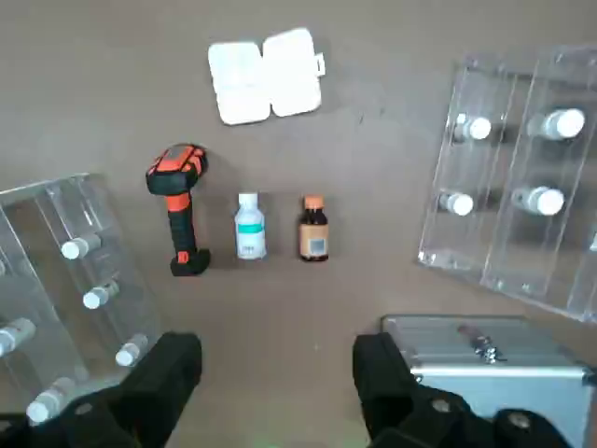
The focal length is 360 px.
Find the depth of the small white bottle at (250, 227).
54.5 centimetres
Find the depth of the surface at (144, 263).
60.7 centimetres
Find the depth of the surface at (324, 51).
53.1 centimetres
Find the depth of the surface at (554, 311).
55.9 centimetres
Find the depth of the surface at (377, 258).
59.4 centimetres
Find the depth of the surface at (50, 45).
53.9 centimetres
